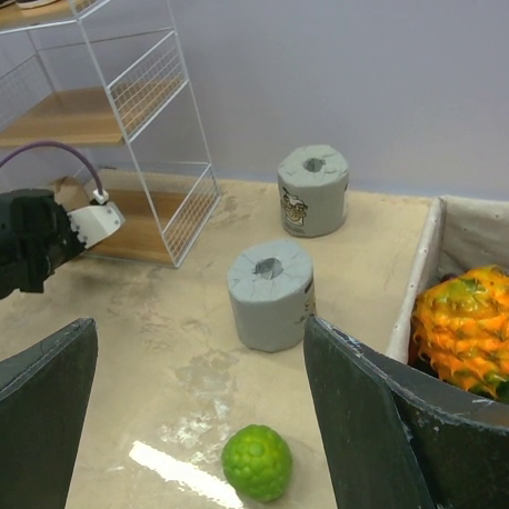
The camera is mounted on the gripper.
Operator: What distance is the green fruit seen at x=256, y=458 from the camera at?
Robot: 17.2 in or so.
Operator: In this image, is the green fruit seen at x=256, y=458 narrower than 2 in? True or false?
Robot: false
